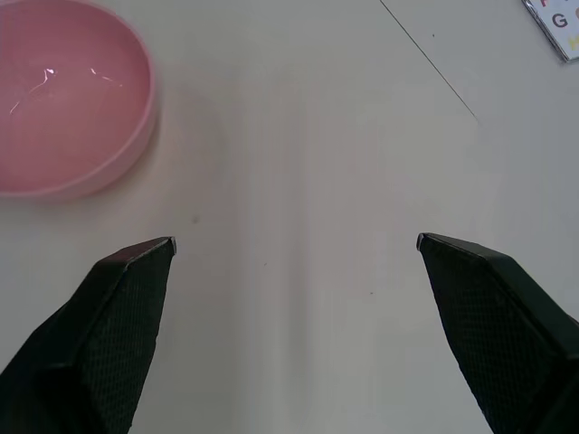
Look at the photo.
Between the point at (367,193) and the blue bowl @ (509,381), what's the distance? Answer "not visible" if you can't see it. not visible
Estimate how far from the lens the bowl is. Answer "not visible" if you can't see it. 264 mm
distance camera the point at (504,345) 66 mm
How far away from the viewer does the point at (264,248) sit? 252 mm
